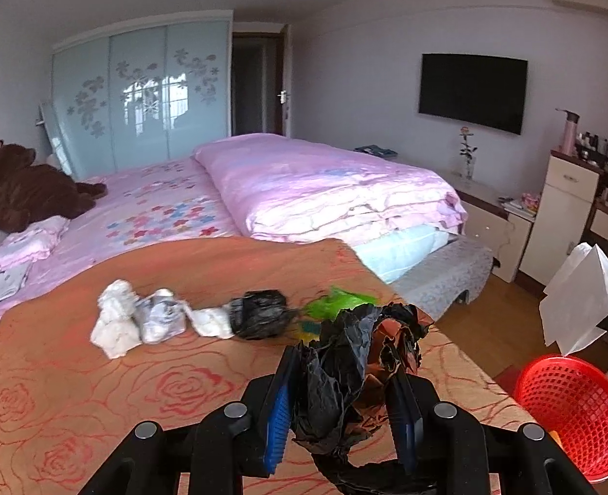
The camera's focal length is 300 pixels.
Euclidean distance the black bag ball located at <260, 313> to the spot at <493, 144> = 2.1m.
the spot at <305, 62> depth (from camera) = 3.5m.
the spot at <159, 185> range from camera = 1.5m.
point-to-point distance the orange rose-patterned blanket located at <119, 396>–the pink quilt located at <328, 186> = 0.8m.
the spot at <454, 132> depth from viewpoint = 1.9m.
the orange rose-patterned blanket located at <119, 396> depth (from camera) = 0.2m.
